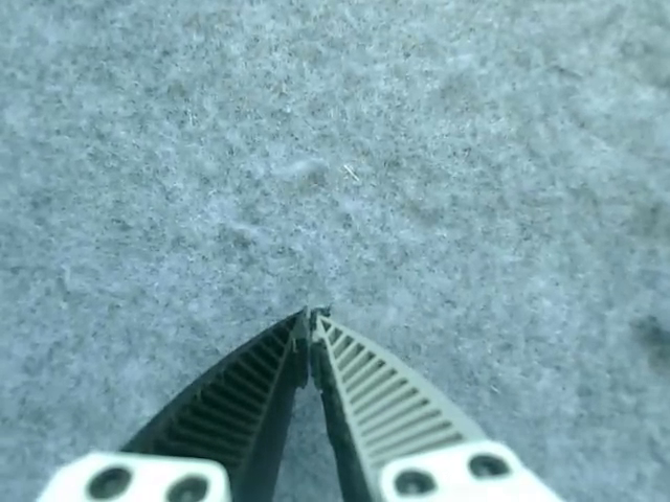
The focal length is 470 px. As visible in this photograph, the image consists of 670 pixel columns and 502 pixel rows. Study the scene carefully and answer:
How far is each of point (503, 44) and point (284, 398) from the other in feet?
0.390

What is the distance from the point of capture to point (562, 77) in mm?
140

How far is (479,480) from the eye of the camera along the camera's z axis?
0.237 ft

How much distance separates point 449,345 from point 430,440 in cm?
5.5

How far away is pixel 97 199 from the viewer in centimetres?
14.4

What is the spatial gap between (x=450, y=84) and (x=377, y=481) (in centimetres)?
11.2

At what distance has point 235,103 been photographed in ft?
0.474

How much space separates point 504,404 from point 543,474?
22mm

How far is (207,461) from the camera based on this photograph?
0.075 meters

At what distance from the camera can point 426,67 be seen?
5.61 inches

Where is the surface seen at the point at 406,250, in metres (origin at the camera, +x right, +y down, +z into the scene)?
(0.021, 0.000, 0.138)

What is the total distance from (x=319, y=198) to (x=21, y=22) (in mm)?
113

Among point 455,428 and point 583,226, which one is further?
point 583,226

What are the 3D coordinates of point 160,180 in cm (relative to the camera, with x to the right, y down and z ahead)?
(-5.3, -2.1, 14.4)

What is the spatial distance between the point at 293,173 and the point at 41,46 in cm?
9.1

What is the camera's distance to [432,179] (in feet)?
0.458

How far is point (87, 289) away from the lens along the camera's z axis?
0.142 metres

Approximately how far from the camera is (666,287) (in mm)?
134

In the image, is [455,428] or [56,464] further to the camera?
[56,464]

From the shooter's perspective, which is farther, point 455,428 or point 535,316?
point 535,316

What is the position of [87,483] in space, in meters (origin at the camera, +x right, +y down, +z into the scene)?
(-0.036, 0.034, 0.069)
